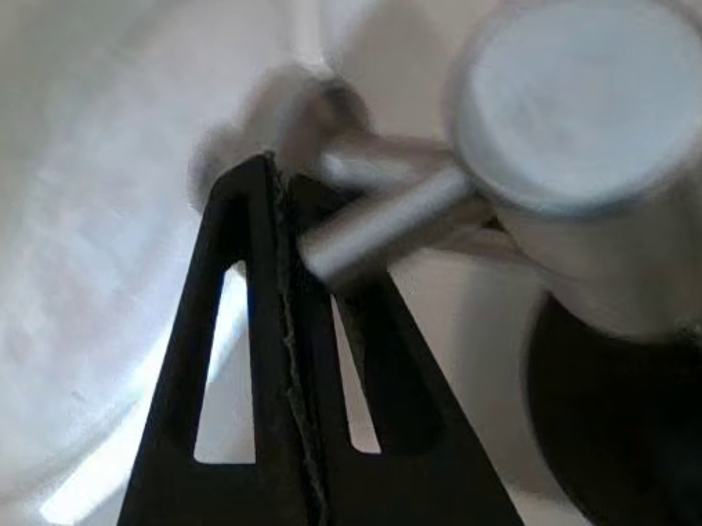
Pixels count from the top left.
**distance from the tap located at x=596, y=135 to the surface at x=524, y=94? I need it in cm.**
0.8 cm

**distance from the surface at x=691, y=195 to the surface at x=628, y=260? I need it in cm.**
1.0 cm

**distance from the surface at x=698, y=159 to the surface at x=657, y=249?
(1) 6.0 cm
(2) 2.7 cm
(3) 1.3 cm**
(3) 1.3 cm

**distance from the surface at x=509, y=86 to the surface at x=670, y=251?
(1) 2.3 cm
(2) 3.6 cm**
(1) 2.3 cm

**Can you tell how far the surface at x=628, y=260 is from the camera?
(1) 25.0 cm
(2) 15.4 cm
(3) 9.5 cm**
(3) 9.5 cm

